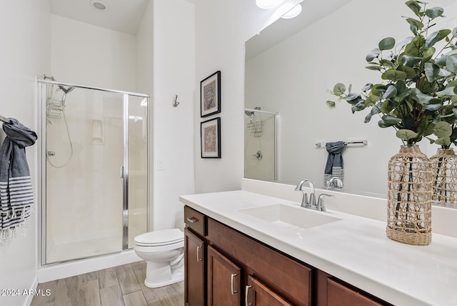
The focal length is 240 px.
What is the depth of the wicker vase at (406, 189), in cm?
78.9
